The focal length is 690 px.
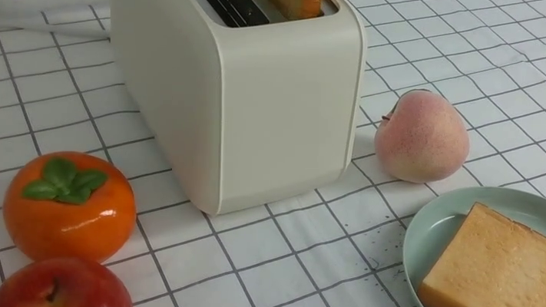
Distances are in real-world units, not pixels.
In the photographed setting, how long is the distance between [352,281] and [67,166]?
0.713 ft

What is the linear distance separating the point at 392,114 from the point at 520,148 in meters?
0.164

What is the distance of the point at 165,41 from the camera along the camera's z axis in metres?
0.509

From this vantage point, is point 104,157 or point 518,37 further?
point 518,37

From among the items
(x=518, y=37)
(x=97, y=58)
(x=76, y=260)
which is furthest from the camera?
(x=518, y=37)

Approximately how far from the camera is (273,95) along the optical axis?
18.51 inches

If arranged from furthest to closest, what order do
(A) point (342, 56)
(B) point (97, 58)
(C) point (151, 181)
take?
(B) point (97, 58)
(C) point (151, 181)
(A) point (342, 56)

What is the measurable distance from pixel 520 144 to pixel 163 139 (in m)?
0.344

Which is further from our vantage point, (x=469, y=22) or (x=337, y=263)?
(x=469, y=22)

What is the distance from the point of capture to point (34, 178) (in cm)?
48.3

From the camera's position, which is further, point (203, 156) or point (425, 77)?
point (425, 77)

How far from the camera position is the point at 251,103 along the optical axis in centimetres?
46.6

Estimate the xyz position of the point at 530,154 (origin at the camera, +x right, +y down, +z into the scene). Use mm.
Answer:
(250, 1, 655)

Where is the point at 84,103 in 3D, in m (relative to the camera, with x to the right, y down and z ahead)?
(-0.166, -0.045, 0.643)

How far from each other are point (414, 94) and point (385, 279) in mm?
162

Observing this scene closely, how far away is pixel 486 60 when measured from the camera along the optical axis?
781 millimetres

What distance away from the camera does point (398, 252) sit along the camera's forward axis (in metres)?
0.537

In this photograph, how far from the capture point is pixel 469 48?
79.8 centimetres

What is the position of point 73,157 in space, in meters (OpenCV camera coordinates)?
(-0.138, 0.003, 0.505)

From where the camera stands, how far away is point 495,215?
551 millimetres

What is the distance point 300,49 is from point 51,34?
1.173ft

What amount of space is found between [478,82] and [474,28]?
12.1 centimetres

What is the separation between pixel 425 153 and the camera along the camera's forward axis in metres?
0.555
